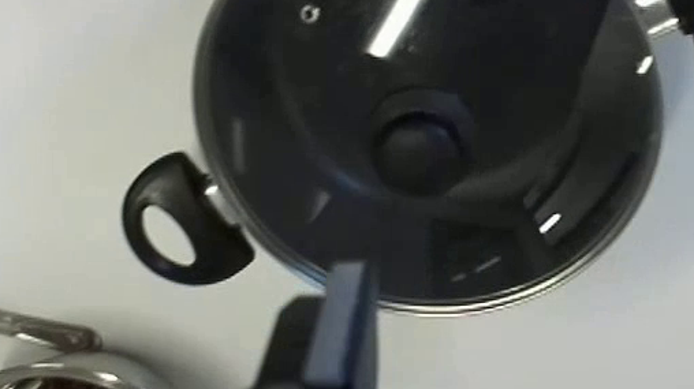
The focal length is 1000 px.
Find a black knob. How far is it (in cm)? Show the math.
Pixel: (418, 163)
Endpoints: (373, 154), (465, 154)
Size in pixels = 465 - 373 = 92 px
Real size ~ 4.7 cm
Distance from the camera = focal length * real size / size in pixels = 1000 * 4.7 / 92 = 51.1 cm
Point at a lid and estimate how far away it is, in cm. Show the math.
Pixel: (431, 88)
Endpoints: (210, 19), (648, 175)
Size in pixels = sqrt((648 - 210)**2 + (175 - 19)**2) = 465 px
Real size ~ 24.3 cm
Distance from the camera = focal length * real size / size in pixels = 1000 * 24.3 / 465 = 52.3 cm
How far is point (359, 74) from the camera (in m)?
0.517
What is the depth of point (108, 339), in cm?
77.0
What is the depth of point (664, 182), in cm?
65.8
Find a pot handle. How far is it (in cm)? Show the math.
Pixel: (168, 187)
Endpoints: (142, 171), (213, 283)
Size in pixels = sqrt((213 - 142)**2 + (283 - 171)**2) = 133 px
Real size ~ 7.7 cm
Distance from the camera = focal length * real size / size in pixels = 1000 * 7.7 / 133 = 57.9 cm
